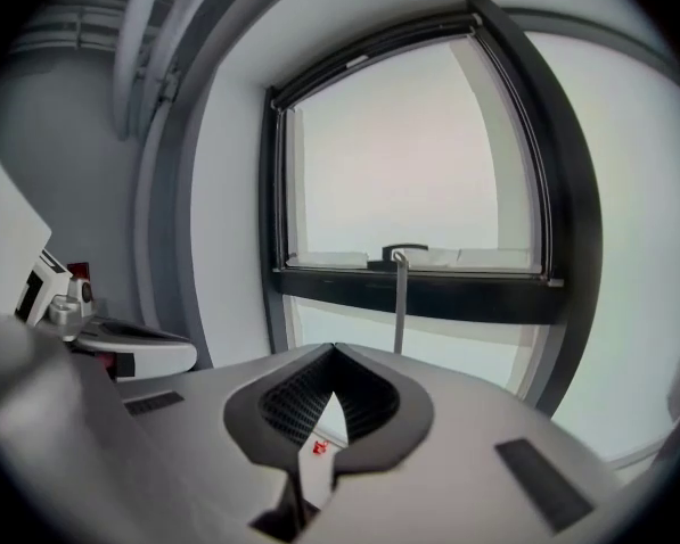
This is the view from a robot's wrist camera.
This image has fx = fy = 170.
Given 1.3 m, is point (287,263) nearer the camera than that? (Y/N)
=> Y.
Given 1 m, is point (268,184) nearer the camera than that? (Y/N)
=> Y.
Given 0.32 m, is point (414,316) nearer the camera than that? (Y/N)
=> N.
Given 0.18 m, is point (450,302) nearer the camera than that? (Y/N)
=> N.
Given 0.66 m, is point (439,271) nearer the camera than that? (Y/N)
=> Y.
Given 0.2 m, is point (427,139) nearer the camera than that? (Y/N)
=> N.
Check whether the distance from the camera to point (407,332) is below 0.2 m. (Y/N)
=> N.
